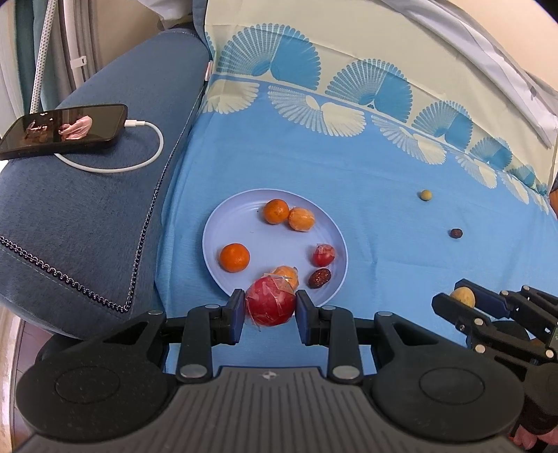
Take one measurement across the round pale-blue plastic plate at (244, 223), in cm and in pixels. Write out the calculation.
Actual span ≈ 20.1 cm
Edge pixels: (202, 236), (347, 253)
Apparent span = √((347 − 202)² + (253 − 236)²) = 146 px
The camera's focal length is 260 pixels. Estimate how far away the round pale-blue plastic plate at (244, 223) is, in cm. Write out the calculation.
Depth = focal length × actual span / apparent span = 260 × 20.1 / 146 = 35.8 cm
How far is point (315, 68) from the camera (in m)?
0.57
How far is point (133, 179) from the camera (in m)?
0.26
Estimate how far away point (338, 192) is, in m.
0.46
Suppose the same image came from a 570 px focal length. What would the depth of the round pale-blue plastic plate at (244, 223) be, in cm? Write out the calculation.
Depth = focal length × actual span / apparent span = 570 × 20.1 / 146 = 78.5 cm
